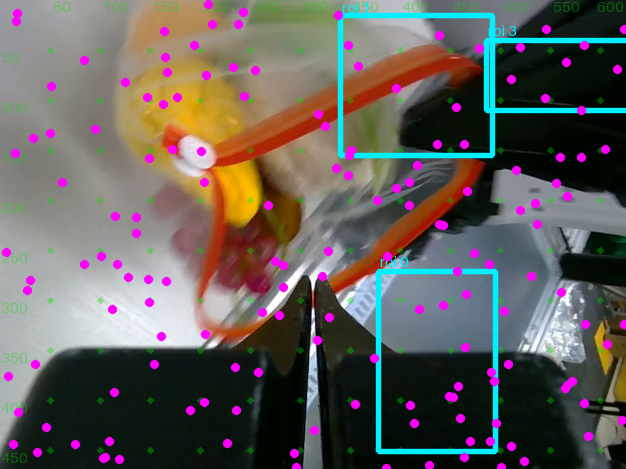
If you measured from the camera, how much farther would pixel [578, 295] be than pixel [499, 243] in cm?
Around 32.4 cm deeper.
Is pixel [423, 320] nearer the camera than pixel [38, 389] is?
No
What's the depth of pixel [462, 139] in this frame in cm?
Depth: 14.0 cm.
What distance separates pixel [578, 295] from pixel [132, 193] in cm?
It's about 112.0 cm.
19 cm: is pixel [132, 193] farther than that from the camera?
Yes
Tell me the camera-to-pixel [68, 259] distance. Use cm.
The camera is 29.7 cm from pixel [68, 259].
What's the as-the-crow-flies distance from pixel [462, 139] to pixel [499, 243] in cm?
Looks like 61.0 cm.
